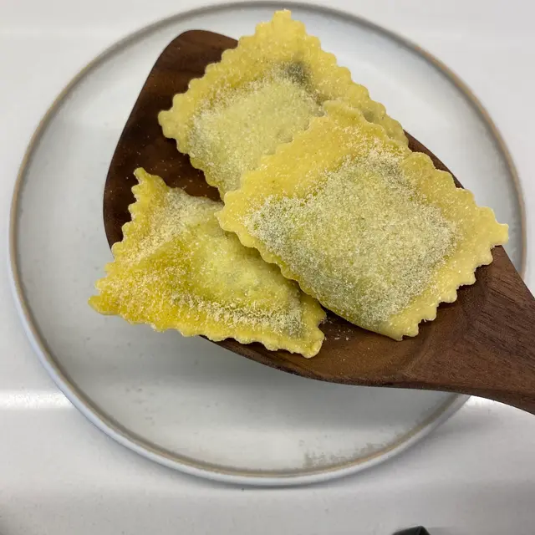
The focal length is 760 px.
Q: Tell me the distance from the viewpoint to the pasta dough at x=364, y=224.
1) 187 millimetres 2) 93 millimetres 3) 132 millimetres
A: 1)
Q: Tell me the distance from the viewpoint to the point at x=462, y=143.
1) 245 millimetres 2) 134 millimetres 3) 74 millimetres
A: 1)
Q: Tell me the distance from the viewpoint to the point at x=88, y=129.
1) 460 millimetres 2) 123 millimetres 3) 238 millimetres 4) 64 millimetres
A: 3)
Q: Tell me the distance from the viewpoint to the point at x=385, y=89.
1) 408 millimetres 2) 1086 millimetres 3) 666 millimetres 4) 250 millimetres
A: 4)
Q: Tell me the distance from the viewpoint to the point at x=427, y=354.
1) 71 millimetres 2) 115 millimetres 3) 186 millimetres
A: 3)
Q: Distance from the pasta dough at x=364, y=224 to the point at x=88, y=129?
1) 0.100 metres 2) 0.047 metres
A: 1)
